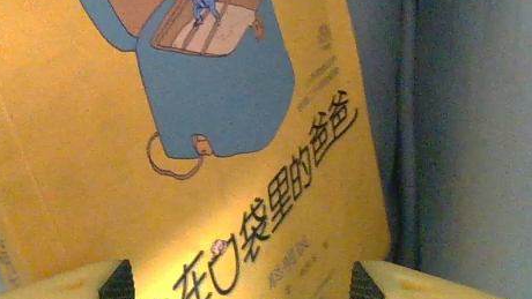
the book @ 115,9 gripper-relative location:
2.8 cm left, then 4.9 cm up, then 3.2 cm forward.
